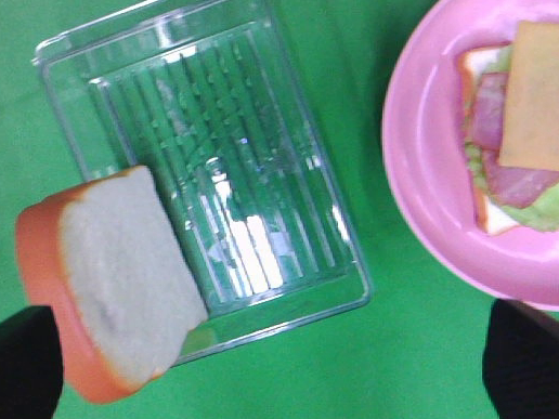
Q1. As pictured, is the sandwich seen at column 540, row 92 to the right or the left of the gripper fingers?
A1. Right

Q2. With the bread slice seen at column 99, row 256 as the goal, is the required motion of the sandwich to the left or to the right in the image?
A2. Left

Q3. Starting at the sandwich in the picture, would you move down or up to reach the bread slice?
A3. Down

